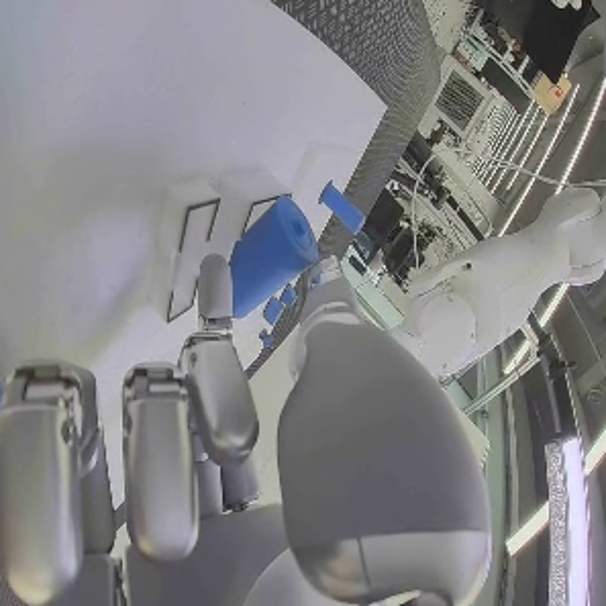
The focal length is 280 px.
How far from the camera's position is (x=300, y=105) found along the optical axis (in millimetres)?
143

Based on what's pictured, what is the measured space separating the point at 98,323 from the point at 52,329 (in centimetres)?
2.3

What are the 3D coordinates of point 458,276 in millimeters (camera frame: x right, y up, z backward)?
(196, 30, -322)

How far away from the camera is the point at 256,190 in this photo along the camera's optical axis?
0.425ft

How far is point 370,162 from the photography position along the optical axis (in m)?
0.384

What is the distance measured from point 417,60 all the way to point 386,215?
1.598m

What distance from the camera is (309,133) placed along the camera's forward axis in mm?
170

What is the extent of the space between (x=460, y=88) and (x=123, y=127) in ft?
9.490

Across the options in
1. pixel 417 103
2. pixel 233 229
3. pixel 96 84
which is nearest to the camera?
pixel 96 84

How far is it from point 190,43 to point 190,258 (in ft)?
0.231

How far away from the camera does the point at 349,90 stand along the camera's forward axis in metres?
0.184

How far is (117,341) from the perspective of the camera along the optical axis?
114 millimetres

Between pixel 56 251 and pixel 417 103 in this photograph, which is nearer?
pixel 56 251

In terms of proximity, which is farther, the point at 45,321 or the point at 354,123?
the point at 354,123

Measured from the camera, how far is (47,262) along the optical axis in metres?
0.062

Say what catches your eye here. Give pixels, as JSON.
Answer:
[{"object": "blue cylinder", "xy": [274, 256]}]

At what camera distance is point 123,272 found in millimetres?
96

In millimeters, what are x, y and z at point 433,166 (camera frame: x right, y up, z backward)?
(375, 316, -719)
